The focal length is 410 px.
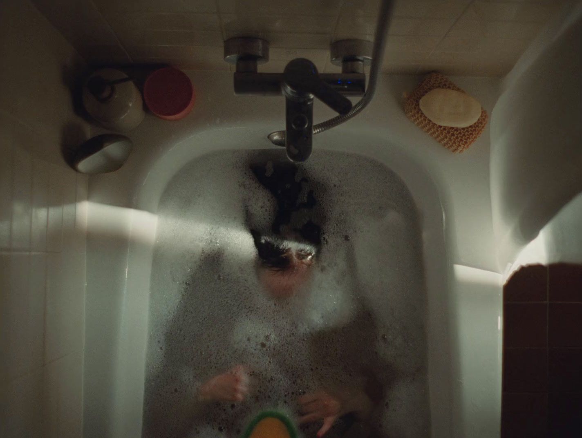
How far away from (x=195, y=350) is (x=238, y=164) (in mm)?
491

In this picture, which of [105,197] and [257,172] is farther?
[257,172]

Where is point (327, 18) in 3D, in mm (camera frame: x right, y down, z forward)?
(69, -385, 794)

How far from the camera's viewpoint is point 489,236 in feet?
3.10

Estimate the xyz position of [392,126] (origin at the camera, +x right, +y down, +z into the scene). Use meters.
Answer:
(0.24, -0.22, 0.98)

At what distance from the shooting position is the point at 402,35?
2.78 ft

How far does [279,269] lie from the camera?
1.09 metres

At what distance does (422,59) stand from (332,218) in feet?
1.46

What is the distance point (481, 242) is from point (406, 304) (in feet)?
0.81

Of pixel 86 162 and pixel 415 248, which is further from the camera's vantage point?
pixel 415 248

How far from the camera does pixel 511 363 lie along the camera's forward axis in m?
1.01

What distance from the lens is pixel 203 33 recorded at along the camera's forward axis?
84 centimetres

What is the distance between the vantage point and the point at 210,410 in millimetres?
1024

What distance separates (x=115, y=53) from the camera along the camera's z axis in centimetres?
92

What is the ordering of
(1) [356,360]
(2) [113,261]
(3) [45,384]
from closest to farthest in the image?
(3) [45,384], (2) [113,261], (1) [356,360]

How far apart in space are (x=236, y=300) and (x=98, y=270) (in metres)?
0.34

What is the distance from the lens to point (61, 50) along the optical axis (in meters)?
0.84

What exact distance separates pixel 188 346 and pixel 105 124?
1.85ft

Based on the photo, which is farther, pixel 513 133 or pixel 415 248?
pixel 415 248

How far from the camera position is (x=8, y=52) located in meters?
0.68

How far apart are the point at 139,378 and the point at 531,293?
959 millimetres

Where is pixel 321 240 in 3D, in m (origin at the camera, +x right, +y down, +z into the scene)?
(0.08, 0.06, 1.11)

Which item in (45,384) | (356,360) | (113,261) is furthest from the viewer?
(356,360)
